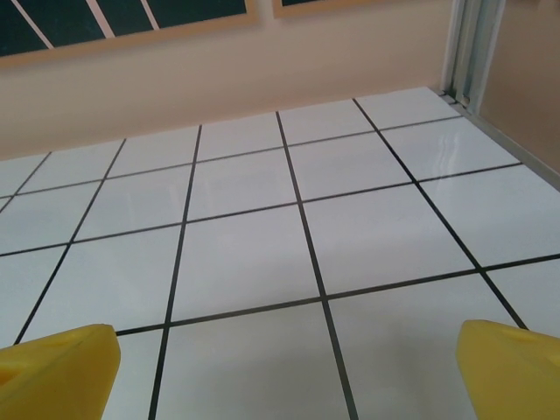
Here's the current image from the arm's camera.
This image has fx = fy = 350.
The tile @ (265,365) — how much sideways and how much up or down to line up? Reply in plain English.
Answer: Move 0.4 inches left and 3.3 inches down.
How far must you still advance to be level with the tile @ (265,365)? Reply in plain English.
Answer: 2.5 inches more.
